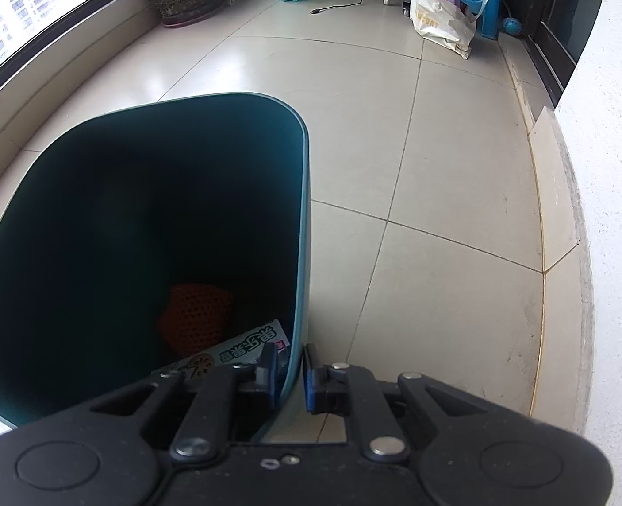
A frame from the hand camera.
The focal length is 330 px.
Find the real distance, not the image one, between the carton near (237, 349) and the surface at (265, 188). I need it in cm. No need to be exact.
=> roughly 20 centimetres
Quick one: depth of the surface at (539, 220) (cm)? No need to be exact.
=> roughly 50 centimetres
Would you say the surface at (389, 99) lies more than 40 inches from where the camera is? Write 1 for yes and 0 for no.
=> 0
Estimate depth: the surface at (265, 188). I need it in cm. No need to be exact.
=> roughly 23 centimetres
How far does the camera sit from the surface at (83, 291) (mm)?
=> roughly 237 millimetres
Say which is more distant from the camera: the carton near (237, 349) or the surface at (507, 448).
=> the carton near (237, 349)
